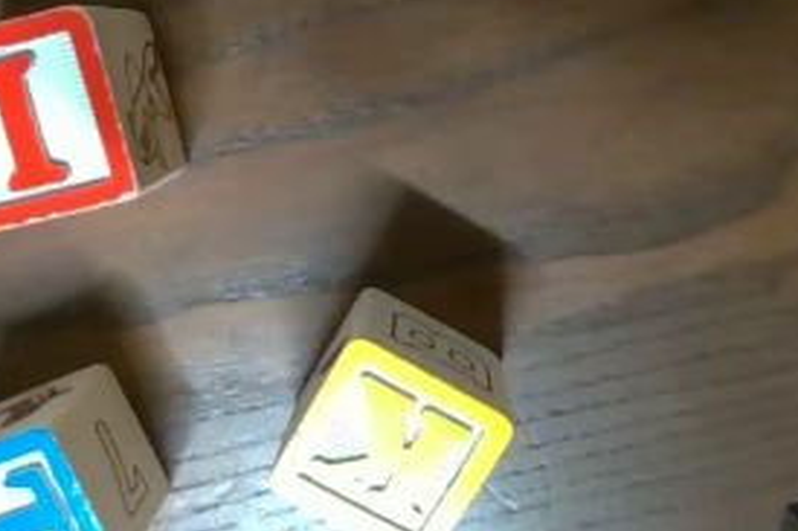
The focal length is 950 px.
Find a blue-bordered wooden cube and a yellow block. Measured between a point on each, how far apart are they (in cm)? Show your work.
Blue-bordered wooden cube: pixel (47, 483), depth ≈ 15.5 cm
Yellow block: pixel (396, 442), depth ≈ 15.1 cm
Gap across the image ≈ 5.8 cm
Depth gap = 15.5 - 15.1 = 0.4 cm
Straight-line distance = √(gap across the image² + depth gap²) = √(5.8² + 0.4²) = 5.8 cm
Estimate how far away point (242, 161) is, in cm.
17.2
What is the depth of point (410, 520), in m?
0.154
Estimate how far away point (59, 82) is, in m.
0.140
